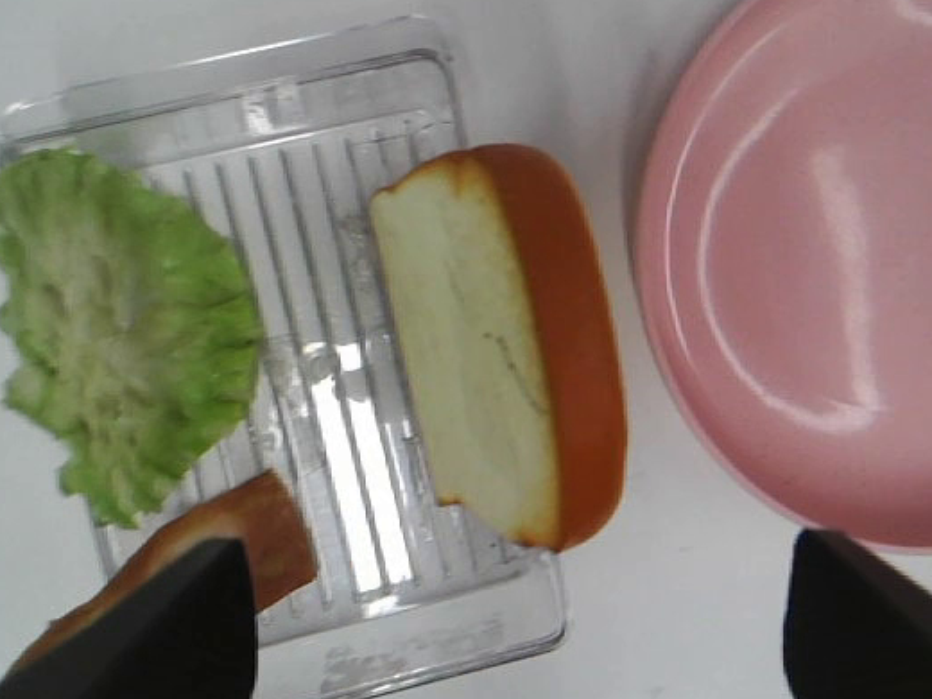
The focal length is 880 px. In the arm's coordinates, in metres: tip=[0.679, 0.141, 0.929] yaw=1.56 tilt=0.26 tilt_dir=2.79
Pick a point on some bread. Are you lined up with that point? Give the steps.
Bread: pixel (497, 368)
Spot straight below the gripper: (469, 431)
Offset right in the image ≈ 0.005 m
Offset up in the image ≈ 0.020 m
Image right, in the arm's axes = (cos(yaw), sin(yaw)) = (cos(1.56), sin(1.56)) = (0.011, 1.000)
Image up, in the arm's axes = (-sin(yaw), cos(yaw)) = (-1.000, 0.011)
Move = offset right × image right + offset up × image up = 0.005 × (0.011, 1.000) + 0.020 × (-1.000, 0.011) = (-0.020, 0.005) m
New position = tip + move = (0.679, 0.141) + (-0.020, 0.005) = (0.659, 0.146) m
Distance to move = √((-0.020)² + 0.005²) = 0.021 m
Lined up (within 0.02 m)? 0.021 ≥ 0.02, so no
